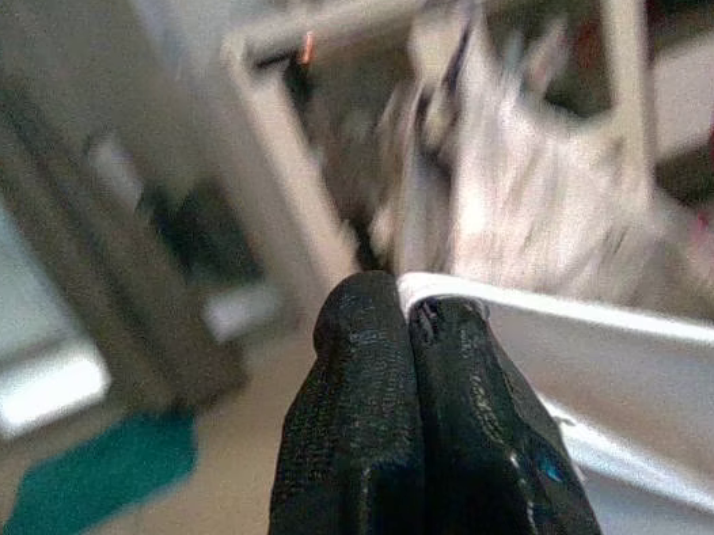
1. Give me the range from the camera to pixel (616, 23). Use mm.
953
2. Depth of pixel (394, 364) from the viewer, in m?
0.071
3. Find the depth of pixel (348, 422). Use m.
0.062
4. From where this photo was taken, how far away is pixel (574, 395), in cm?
10.6
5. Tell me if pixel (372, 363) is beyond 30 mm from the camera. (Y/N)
Y
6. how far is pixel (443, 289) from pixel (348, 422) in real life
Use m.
0.033
